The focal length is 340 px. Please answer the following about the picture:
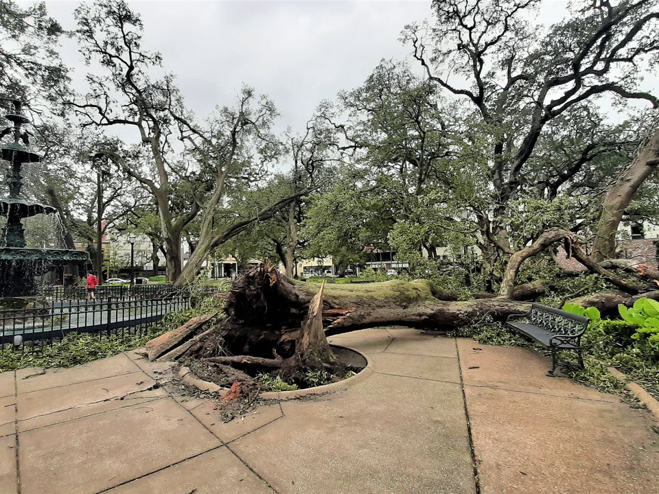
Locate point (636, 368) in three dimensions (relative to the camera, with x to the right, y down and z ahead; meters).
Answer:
(4.03, 1.59, 4.52)

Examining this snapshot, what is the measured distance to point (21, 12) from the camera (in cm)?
1259

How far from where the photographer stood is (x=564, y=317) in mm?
5192

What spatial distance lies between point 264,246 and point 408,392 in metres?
26.6

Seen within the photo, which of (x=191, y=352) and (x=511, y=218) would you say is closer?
(x=191, y=352)

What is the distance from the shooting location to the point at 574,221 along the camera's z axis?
10.4m

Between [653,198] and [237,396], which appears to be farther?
[653,198]

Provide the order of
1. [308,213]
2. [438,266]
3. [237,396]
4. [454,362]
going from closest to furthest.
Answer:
[237,396] < [454,362] < [438,266] < [308,213]

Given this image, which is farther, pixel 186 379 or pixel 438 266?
pixel 438 266

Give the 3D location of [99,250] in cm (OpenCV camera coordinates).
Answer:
(-1500, 24, 2243)

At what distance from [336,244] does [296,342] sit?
1191 cm

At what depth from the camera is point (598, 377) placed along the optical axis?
4313 mm

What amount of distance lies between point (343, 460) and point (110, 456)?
1837mm

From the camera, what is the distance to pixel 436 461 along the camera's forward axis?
8.56 feet

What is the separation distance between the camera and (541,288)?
9.67m

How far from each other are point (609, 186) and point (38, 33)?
21049 mm

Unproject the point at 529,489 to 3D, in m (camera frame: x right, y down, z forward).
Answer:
(1.32, 1.60, 2.28)

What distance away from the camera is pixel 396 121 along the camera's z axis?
45.8 ft

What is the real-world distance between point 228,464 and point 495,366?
406 centimetres

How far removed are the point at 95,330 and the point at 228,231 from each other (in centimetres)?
1263

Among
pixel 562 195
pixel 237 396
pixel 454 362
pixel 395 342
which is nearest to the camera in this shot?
pixel 237 396

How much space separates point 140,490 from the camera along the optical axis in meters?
2.28

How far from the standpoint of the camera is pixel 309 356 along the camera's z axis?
475cm
